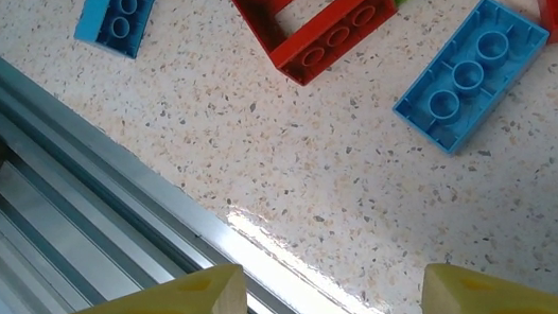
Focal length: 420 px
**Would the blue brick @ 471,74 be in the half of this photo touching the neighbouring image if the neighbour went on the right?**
yes

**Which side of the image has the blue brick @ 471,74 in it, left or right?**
right

